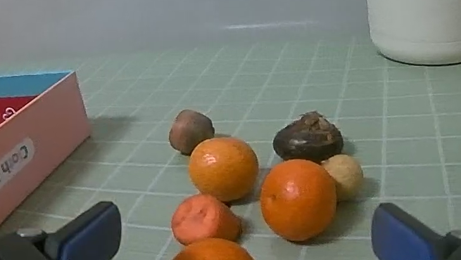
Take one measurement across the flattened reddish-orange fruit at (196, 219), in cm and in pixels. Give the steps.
Actual span ≈ 3.4 cm
Opposite edges: (171, 222), (237, 215)
Apparent span = √((237 − 171)² + (222 − 215)²) = 66 px
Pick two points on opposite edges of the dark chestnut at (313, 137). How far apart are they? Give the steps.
Actual span ≈ 4.0 cm
Opposite edges: (278, 156), (335, 126)
Apparent span = √((335 − 278)² + (156 − 126)²) = 64 px
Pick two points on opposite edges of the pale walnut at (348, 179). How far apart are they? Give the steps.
Actual span ≈ 2.5 cm
Opposite edges: (336, 155), (357, 198)
Apparent span = √((357 − 336)² + (198 − 155)²) = 48 px
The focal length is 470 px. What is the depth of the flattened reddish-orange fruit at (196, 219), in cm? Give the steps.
Distance = focal length × actual span / apparent span = 470 × 3.4 / 66 = 24.2 cm
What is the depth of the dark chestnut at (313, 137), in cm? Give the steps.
Distance = focal length × actual span / apparent span = 470 × 4.0 / 64 = 29.4 cm
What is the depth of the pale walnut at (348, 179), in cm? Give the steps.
Distance = focal length × actual span / apparent span = 470 × 2.5 / 48 = 24.5 cm
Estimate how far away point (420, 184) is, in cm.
25.1
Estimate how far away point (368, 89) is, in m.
0.387
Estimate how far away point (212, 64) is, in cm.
52.1
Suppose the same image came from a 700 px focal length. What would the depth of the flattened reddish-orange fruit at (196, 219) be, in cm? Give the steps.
Distance = focal length × actual span / apparent span = 700 × 3.4 / 66 = 36.1 cm
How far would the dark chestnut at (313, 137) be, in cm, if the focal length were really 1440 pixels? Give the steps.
Distance = focal length × actual span / apparent span = 1440 × 4.0 / 64 = 90.0 cm
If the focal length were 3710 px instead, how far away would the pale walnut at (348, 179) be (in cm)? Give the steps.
Distance = focal length × actual span / apparent span = 3710 × 2.5 / 48 = 193.2 cm
